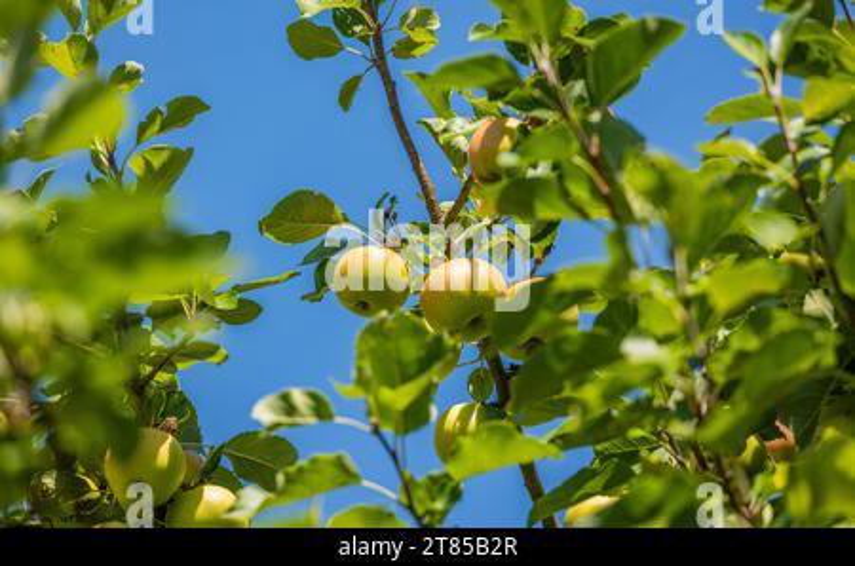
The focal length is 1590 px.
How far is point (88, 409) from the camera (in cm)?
80.1
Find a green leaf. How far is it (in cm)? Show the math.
Position in the image: (401, 369)
Edge pixels: (396, 432), (407, 314)
Span in the image = √((407 - 396)² + (432 - 314)²) = 119 px
True span ≈ 7.4 cm
Distance = focal length × true span / span in the image = 1590 × 7.4 / 119 = 98.9 cm
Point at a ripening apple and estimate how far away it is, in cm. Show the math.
Position in the image: (462, 297)
Edge pixels: (434, 329), (493, 266)
Span in the image = √((493 - 434)² + (329 - 266)²) = 86 px
True span ≈ 8.1 cm
Distance = focal length × true span / span in the image = 1590 × 8.1 / 86 = 149.8 cm
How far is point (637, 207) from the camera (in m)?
1.023
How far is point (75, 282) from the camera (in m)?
0.762
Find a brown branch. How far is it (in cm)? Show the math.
Position in the image: (399, 473)
Edge pixels: (375, 424), (422, 527)
Span in the image = √((422 - 375)² + (527 - 424)²) = 113 px
True span ≈ 7.2 cm
Distance = focal length × true span / span in the image = 1590 × 7.2 / 113 = 101.3 cm
